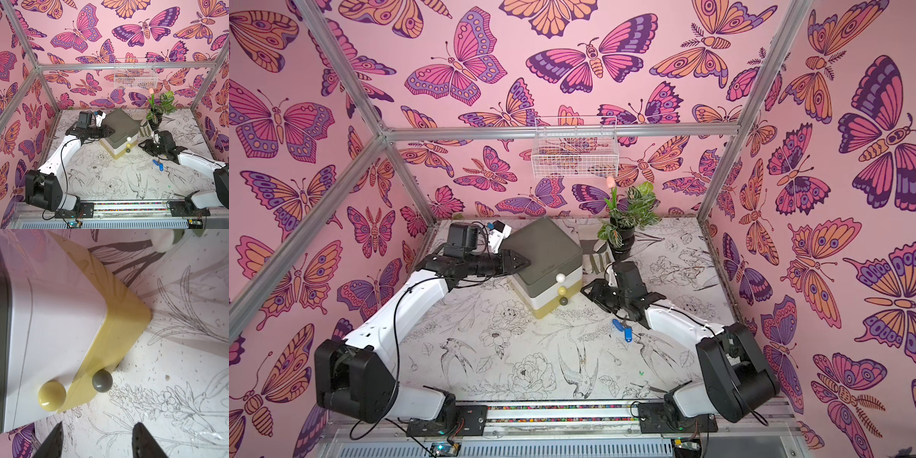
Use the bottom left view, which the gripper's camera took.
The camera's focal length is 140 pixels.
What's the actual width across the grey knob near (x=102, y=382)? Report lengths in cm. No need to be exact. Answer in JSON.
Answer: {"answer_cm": 3}
